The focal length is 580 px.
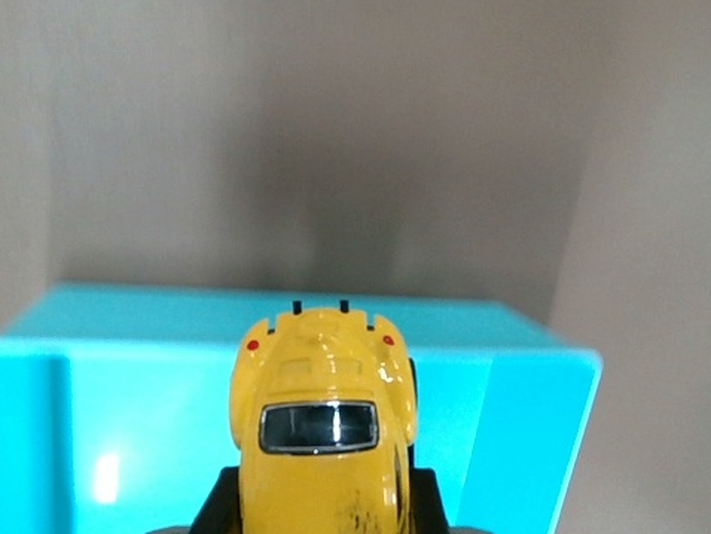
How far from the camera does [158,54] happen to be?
0.311 meters

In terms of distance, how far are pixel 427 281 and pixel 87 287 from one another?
213 millimetres

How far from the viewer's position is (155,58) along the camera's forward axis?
1.023 ft

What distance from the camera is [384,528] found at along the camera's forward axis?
0.407 ft

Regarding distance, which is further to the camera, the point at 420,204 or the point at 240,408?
the point at 420,204

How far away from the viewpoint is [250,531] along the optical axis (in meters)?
0.127

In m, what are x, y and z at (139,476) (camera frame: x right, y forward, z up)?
(-0.144, 0.380, -0.140)

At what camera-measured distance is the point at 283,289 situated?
1.211ft

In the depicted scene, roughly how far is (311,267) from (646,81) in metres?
0.259

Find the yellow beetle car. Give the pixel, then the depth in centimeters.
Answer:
(325, 484), 12.4 centimeters

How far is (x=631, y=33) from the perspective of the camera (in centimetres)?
37.6

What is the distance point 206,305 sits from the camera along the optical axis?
0.326 meters

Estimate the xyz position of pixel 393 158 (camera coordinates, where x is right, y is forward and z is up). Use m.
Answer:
(0.024, 0.361, 0.068)

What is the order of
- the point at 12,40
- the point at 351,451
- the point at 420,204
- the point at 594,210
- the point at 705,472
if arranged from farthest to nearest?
the point at 705,472 → the point at 594,210 → the point at 420,204 → the point at 12,40 → the point at 351,451

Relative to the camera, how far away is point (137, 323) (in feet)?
0.915

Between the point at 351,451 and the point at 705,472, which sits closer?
the point at 351,451

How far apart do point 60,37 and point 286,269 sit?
0.573 feet

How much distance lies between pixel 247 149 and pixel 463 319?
0.166 metres
